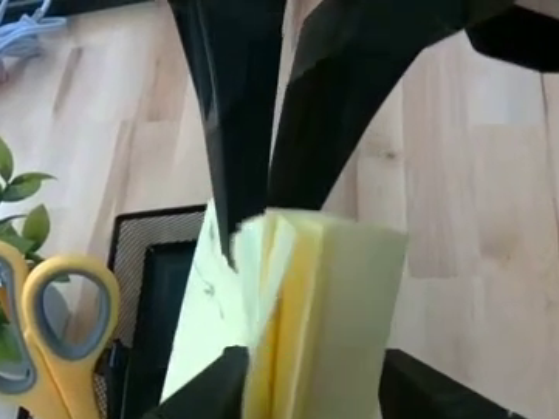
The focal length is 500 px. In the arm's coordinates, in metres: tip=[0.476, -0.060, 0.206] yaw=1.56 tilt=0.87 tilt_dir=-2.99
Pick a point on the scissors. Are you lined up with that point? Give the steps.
Scissors: pixel (54, 388)
Where the gripper would land, going straight down: (317, 371)
Offset right in the picture ~ -0.126 m
Offset up in the picture ~ 0.031 m (measured parallel to the ground, though from here the point appears below the landing spot)
Picture right, in the arm's axes = (cos(yaw), sin(yaw)) = (cos(1.56), sin(1.56)) = (0.011, 1.000)
Picture up, in the arm's axes = (-sin(yaw), cos(yaw)) = (-1.000, 0.011)
Move = offset right * picture right + offset up * picture up = -0.126 * (0.011, 1.000) + 0.031 * (-1.000, 0.011) = (-0.032, -0.126) m
Goal = tip + move = (0.476, -0.060) + (-0.032, -0.126) = (0.444, -0.186) m
Length of the move = sqrt((-0.032)**2 + (-0.126)**2) = 0.130 m
Lined up (within 0.02 m)? 0.130 >= 0.02, so no
